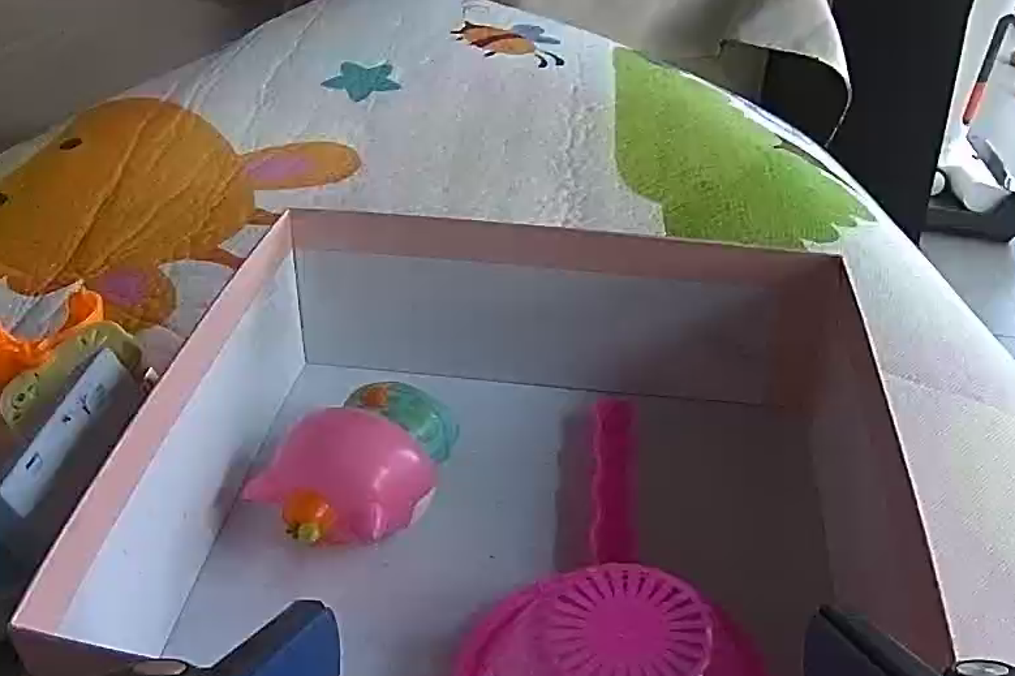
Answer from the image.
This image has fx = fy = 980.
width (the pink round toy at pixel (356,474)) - 4.6cm
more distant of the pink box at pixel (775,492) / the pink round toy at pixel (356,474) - The pink box
